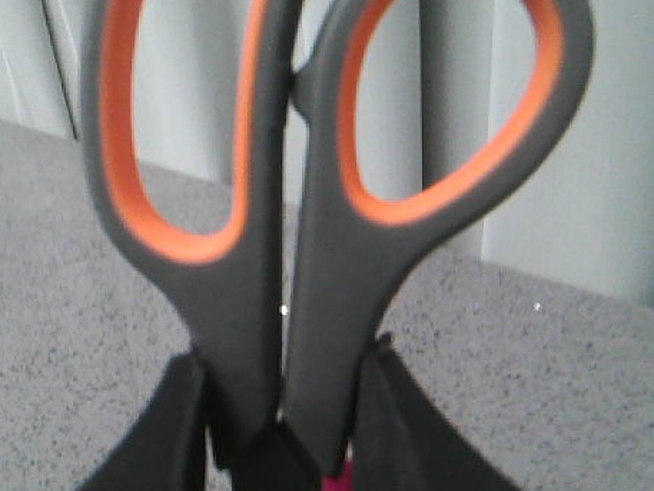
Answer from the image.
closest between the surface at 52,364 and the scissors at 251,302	The scissors at 251,302.
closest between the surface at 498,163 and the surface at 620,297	The surface at 498,163.
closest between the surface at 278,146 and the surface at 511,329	The surface at 278,146.
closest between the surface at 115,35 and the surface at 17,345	The surface at 115,35.
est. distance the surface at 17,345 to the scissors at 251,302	302 mm.
